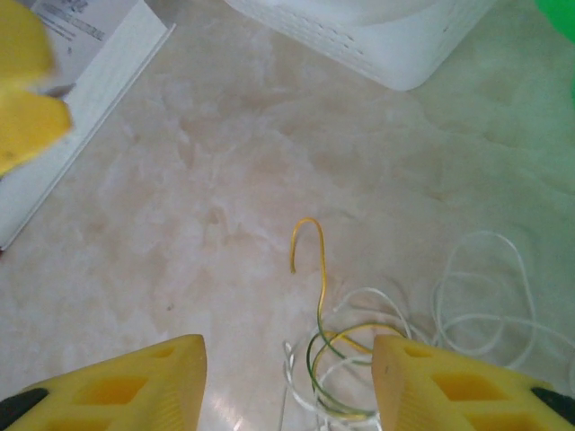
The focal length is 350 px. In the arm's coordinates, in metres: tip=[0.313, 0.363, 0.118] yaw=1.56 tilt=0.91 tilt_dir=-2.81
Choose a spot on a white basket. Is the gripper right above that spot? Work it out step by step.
White basket: at (393, 40)
Spot straight below the gripper: (367, 356)
Error right in the picture: about 0.038 m
Error up in the picture: about 0.129 m
Picture right, in the arm's axes = (cos(yaw), sin(yaw)) = (cos(1.56), sin(1.56)) = (0.011, 1.000)
Picture up, in the arm's axes = (-sin(yaw), cos(yaw)) = (-1.000, 0.011)
Move = error right * picture right + error up * picture up = 0.038 * (0.011, 1.000) + 0.129 * (-1.000, 0.011) = (-0.129, 0.039) m
Goal = tip + move = (0.313, 0.363) + (-0.129, 0.039) = (0.184, 0.402) m
Length of the move = sqrt((-0.129)^2 + 0.039^2) = 0.135 m
Lined up (within 0.02 m)? 0.135 >= 0.02, so no
